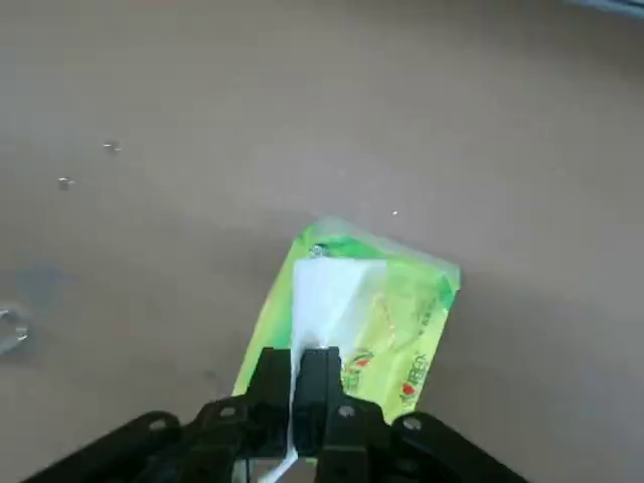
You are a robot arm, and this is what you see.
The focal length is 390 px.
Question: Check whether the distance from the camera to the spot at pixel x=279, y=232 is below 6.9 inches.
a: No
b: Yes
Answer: a

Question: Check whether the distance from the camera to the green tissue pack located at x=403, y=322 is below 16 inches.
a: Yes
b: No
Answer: a

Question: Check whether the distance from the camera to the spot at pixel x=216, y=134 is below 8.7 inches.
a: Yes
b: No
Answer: b

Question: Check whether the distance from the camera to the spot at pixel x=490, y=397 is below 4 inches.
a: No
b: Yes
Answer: a

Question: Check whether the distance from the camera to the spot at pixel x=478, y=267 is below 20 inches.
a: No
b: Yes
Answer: b

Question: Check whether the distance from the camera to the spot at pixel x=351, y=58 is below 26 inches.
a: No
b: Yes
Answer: b

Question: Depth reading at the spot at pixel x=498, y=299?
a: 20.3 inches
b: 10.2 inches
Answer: b

